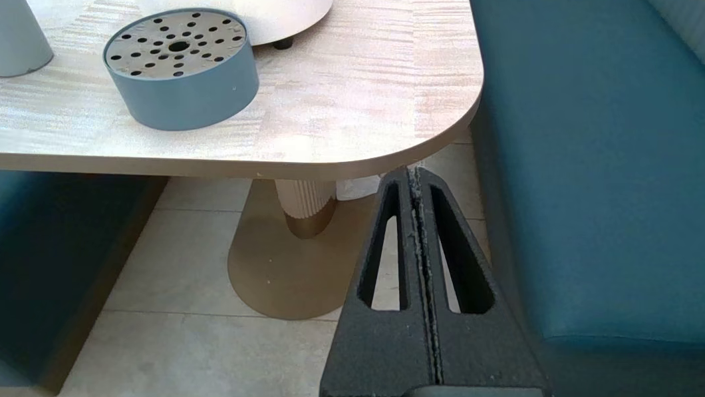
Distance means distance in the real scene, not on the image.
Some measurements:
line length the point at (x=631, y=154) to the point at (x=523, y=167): 19.4 centimetres
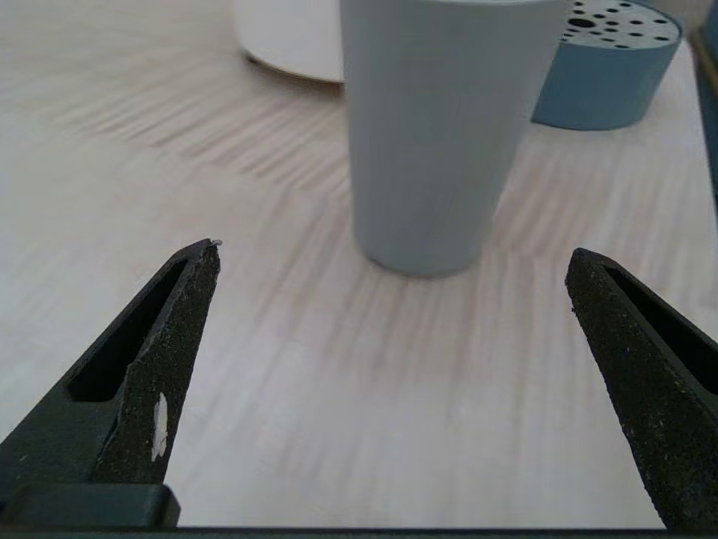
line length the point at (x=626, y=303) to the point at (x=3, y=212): 29.0 centimetres
